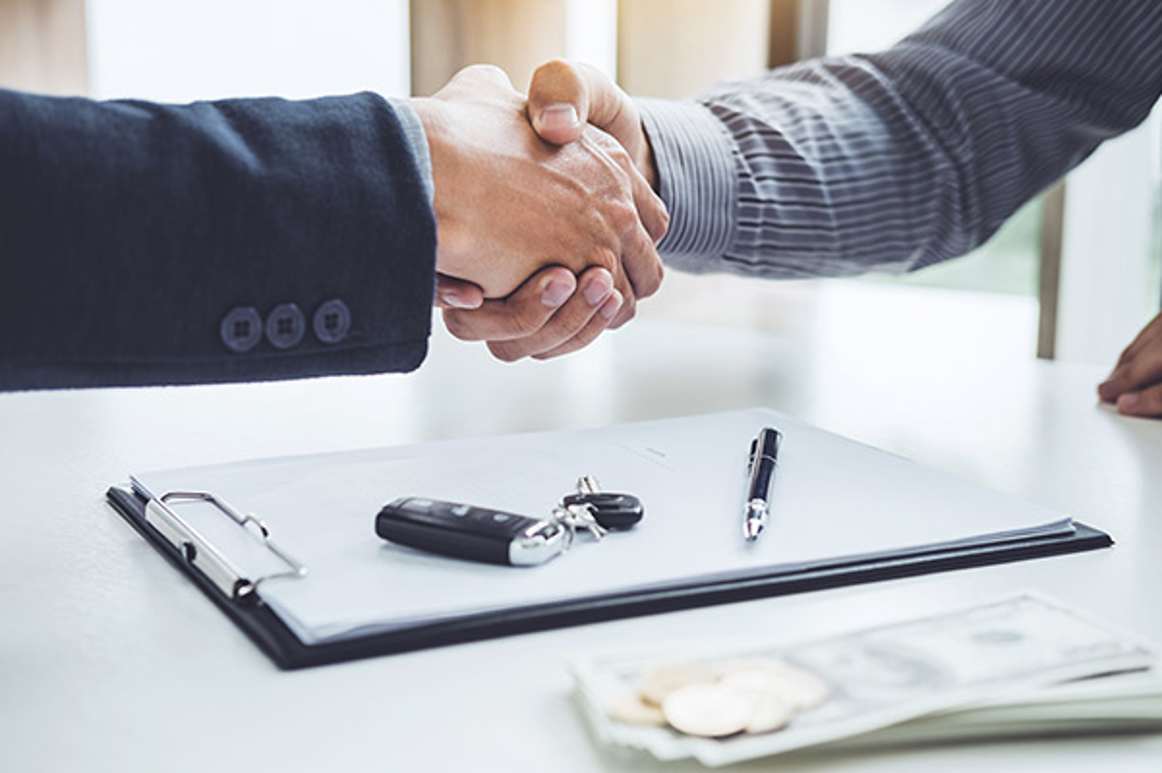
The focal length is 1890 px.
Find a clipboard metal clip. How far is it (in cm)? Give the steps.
Position in the image: (207, 549)
Edge pixels: (145, 505), (302, 576)
Size in pixels = sqrt((302 - 145)^2 + (576 - 505)^2) = 172 px
Real size ≈ 5.8 cm
Depth = focal length * real size / size in pixels = 1890 * 5.8 / 172 = 63.7 cm
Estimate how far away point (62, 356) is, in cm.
64.2
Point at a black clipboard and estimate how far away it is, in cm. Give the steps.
Position in the image: (594, 603)
Edge pixels: (223, 611), (1112, 542)
Size in pixels = sqrt((1112 - 223)^2 + (611 - 542)^2) = 892 px
Real size ≈ 28.3 cm
Depth = focal length * real size / size in pixels = 1890 * 28.3 / 892 = 60.0 cm
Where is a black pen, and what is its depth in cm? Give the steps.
Position in the image: (760, 480)
Edge pixels: (751, 540), (770, 428)
Size in pixels = sqrt((770 - 751)^2 + (540 - 428)^2) = 114 px
Real size ≈ 4.2 cm
Depth = focal length * real size / size in pixels = 1890 * 4.2 / 114 = 69.6 cm
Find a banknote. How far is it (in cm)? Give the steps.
Position in the image: (849, 679)
Edge pixels: (582, 708), (1151, 650)
Size in pixels = sqrt((1151 - 582)^2 + (708 - 650)^2) = 572 px
Real size ≈ 16.0 cm
Depth = focal length * real size / size in pixels = 1890 * 16.0 / 572 = 52.9 cm
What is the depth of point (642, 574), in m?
0.615
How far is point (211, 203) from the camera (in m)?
0.667
